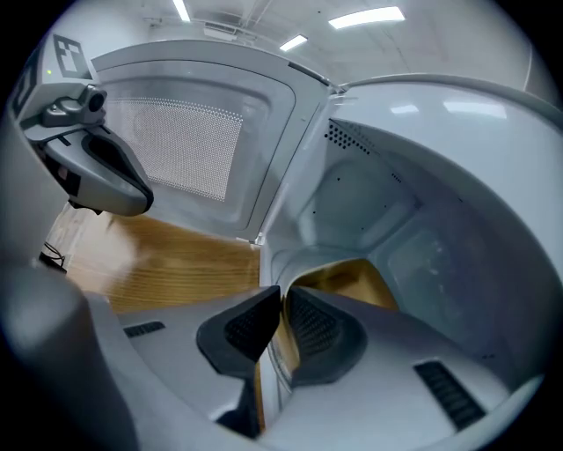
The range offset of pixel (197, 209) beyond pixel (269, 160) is four centimetres.
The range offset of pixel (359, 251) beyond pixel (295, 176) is thirteen centimetres.
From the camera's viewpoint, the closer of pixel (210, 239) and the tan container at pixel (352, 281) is the tan container at pixel (352, 281).
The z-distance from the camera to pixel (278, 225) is nineteen centimetres.
